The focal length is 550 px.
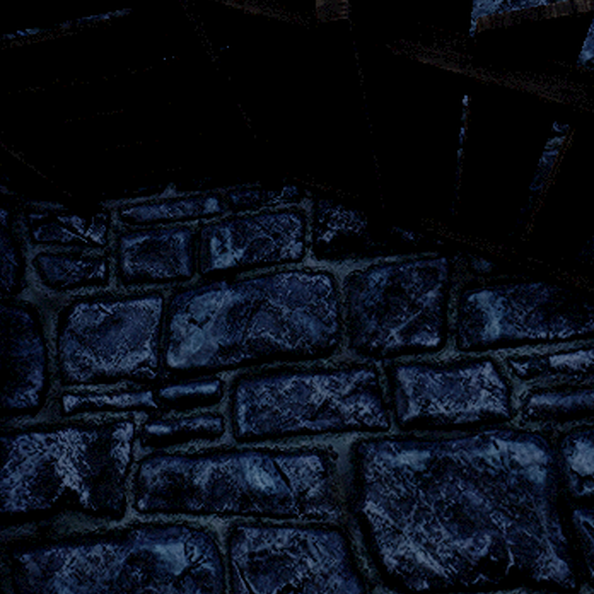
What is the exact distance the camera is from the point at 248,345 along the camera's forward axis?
11.2 ft

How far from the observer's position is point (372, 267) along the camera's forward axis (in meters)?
3.36

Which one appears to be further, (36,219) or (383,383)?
(36,219)

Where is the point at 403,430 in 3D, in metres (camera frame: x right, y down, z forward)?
(0.61, 0.77, 3.05)

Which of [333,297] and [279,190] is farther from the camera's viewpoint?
[279,190]

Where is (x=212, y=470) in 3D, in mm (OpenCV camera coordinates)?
(-499, 1043, 3236)

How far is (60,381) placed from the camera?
3.64 meters

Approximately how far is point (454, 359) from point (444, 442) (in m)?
0.48

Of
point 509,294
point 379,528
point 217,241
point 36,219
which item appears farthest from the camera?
point 36,219

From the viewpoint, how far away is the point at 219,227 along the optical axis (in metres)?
3.69

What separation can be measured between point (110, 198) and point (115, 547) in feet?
7.56

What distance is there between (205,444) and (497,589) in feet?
5.94

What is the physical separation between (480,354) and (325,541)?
138 cm

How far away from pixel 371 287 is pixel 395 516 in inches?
52.4

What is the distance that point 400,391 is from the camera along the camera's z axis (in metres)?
3.11

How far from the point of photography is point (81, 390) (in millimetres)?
3588

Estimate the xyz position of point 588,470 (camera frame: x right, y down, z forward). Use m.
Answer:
(1.54, 0.92, 2.77)

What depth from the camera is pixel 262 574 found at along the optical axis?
9.85 feet

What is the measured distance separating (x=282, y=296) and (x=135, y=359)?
3.41 ft

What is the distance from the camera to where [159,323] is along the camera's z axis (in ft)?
11.8

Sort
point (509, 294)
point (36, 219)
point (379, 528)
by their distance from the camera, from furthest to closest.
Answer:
1. point (36, 219)
2. point (509, 294)
3. point (379, 528)

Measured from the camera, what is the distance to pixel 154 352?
3543 mm
